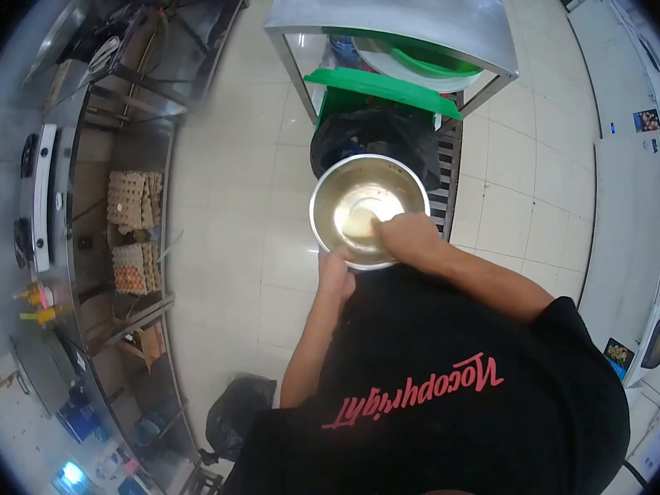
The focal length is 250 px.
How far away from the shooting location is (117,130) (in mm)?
1309

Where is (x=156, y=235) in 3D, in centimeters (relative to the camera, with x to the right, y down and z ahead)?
(-114.9, -8.5, 139.8)

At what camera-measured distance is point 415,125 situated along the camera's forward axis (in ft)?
2.414

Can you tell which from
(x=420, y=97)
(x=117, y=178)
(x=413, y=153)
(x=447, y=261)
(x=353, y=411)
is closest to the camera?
(x=353, y=411)

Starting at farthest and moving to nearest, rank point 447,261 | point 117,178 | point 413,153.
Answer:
point 117,178 > point 413,153 > point 447,261

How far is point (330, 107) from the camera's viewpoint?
735mm

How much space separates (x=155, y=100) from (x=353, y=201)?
1.435 meters

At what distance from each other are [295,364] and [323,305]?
11.7 centimetres

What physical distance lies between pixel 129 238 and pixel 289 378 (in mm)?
1543

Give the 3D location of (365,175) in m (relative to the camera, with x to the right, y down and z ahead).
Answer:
(0.077, -0.156, 0.534)

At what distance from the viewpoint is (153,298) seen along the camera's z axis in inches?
51.10

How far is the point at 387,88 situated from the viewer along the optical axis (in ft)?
1.517

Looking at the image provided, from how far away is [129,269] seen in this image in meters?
1.166

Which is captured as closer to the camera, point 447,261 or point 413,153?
point 447,261

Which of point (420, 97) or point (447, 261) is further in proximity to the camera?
point (420, 97)

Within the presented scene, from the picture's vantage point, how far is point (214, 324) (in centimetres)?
155.3

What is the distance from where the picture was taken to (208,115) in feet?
4.127

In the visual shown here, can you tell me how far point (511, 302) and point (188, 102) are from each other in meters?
1.734

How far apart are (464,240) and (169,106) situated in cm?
191.7

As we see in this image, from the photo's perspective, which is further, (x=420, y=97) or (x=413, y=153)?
(x=413, y=153)

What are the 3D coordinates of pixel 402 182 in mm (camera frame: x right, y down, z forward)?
(154, -139, 514)

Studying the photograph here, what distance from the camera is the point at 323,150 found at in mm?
765

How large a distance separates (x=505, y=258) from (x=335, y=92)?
133.3 cm
